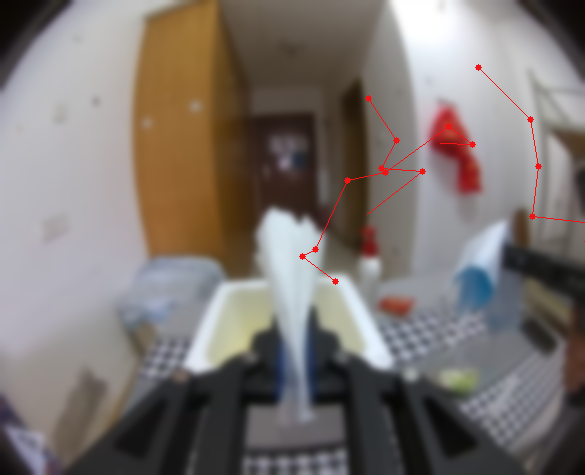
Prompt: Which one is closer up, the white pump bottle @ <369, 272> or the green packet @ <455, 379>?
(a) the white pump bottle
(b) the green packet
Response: b

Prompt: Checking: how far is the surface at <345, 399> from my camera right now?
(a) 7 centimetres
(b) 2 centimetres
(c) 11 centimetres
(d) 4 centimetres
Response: a

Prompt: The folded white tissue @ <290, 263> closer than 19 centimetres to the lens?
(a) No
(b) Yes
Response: b

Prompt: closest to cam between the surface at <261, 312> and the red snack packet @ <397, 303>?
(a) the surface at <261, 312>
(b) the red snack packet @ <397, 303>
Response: a

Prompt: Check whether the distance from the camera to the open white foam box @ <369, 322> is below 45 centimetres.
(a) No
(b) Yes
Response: b

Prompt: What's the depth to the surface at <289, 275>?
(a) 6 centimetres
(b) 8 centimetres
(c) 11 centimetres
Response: c

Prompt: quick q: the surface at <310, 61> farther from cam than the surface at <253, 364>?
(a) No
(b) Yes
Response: b

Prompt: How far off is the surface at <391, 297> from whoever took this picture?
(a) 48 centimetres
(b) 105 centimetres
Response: a

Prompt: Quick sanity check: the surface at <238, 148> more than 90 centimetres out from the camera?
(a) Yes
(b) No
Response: a

